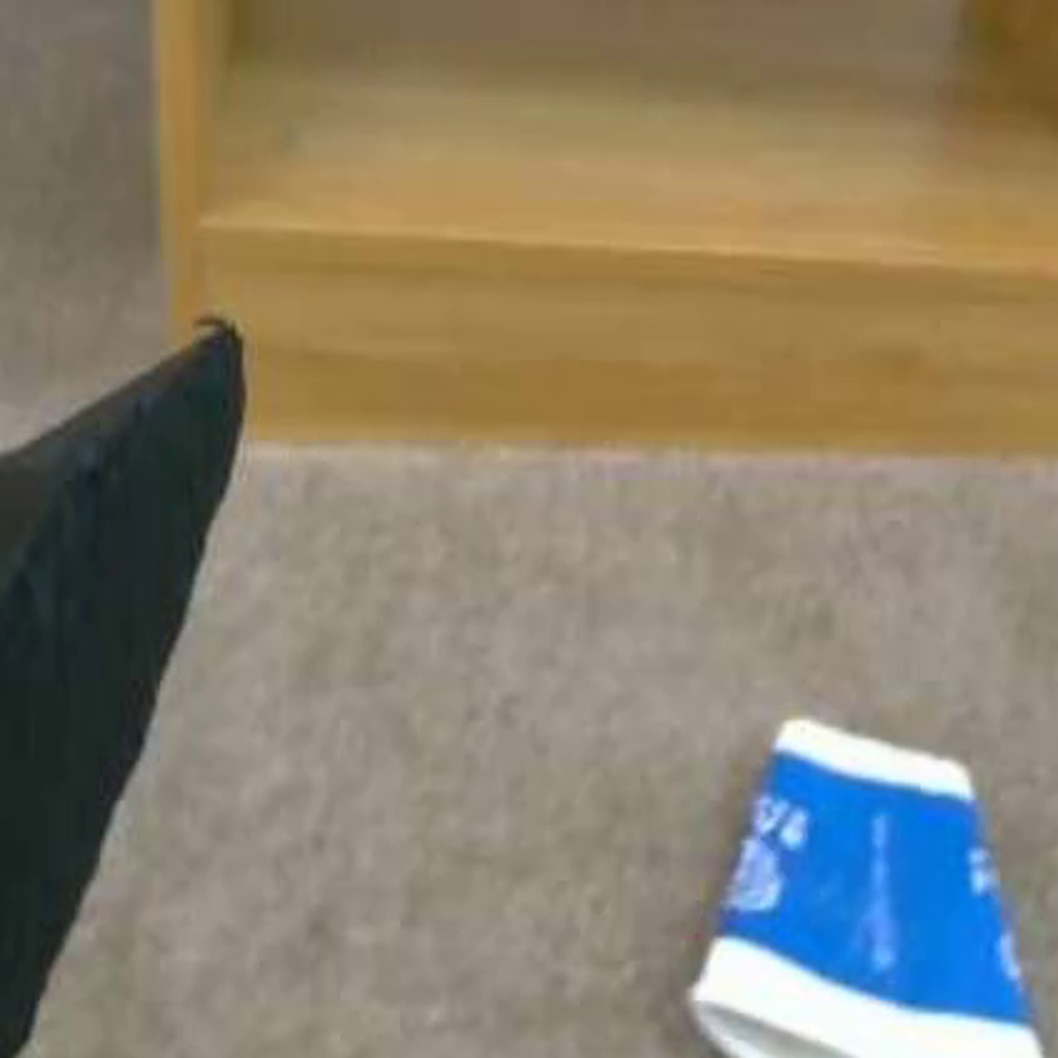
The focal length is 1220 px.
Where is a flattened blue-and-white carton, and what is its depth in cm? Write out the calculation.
Position in the image: (879, 931)
Opposite edges: (725, 883), (1024, 983)
Size in the image = √((1024 − 725)² + (983 − 883)²) = 315 px
Physical size ≈ 11.3 cm
Distance = focal length × physical size ÷ size in the image = 1220 × 11.3 ÷ 315 = 43.8 cm
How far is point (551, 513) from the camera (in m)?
0.620
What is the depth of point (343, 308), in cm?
59.3
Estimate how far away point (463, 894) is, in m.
0.466
